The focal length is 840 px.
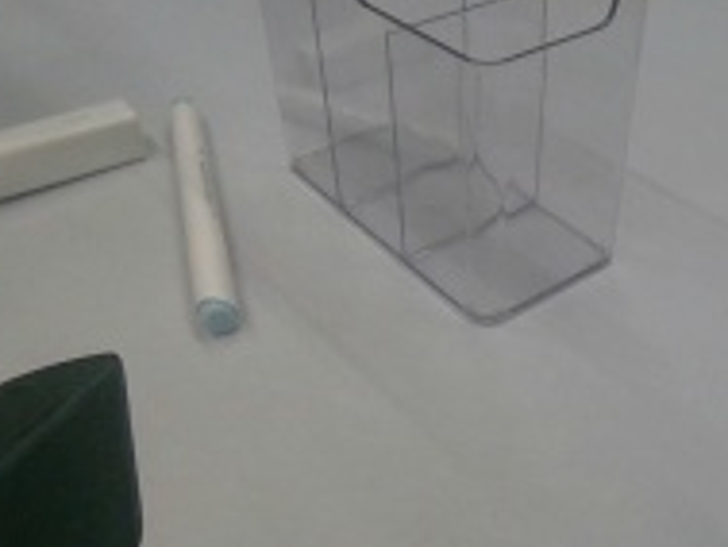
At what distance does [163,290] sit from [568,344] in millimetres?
134

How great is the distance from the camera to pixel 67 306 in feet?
0.929

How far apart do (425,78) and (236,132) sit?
158 mm

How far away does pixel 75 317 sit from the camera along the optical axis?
0.278m

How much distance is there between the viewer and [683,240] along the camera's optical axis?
0.285 meters

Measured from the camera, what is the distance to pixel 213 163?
0.348m

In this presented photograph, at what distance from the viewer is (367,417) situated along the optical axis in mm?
233

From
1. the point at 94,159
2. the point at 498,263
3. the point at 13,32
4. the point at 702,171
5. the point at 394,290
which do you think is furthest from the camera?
the point at 13,32

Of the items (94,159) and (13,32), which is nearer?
(94,159)

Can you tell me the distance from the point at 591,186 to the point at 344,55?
85 mm

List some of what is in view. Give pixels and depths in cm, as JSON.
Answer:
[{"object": "white round pen", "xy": [206, 217], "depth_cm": 29.8}, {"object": "white flat bar", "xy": [9, 159], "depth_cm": 32.6}]

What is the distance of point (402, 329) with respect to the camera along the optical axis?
261mm

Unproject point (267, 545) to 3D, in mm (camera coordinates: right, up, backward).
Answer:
(-23, -66, -203)

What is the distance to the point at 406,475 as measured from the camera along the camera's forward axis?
0.709 ft

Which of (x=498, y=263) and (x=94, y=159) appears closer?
(x=498, y=263)

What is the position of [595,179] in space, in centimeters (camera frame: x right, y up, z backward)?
(7.0, 2.8, -25.0)

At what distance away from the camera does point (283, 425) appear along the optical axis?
0.234 metres

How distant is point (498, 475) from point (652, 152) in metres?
0.177
